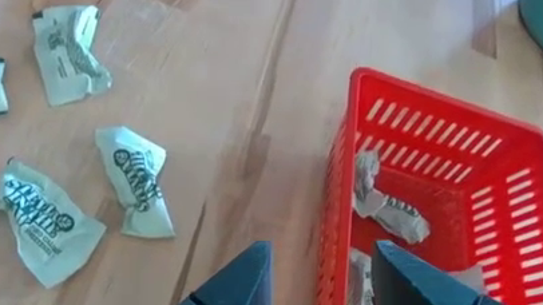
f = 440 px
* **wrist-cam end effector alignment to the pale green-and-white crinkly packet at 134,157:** 80 millimeters to the left; 1 millimeter up
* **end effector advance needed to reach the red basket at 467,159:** 136 millimeters
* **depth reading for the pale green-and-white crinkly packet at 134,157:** 194 millimeters
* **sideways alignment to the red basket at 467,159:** 87 millimeters to the right
